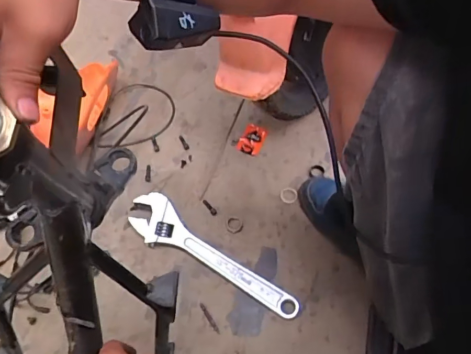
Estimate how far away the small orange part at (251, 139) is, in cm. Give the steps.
Edge pixels: (258, 126), (244, 153)
True size across the view ≈ 6.5 cm
Size in the image = √((258 - 244)² + (153 - 126)²) = 30 px
Focal length ≈ 420 px
Depth = focal length × true size / size in the image = 420 × 6.5 / 30 = 91.0 cm
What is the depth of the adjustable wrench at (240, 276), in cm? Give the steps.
Edge pixels: (135, 197), (291, 319)
True size across the view ≈ 35.3 cm
Size in the image = √((291 - 135)² + (319 - 197)²) = 198 px
Depth = focal length × true size / size in the image = 420 × 35.3 / 198 = 74.9 cm
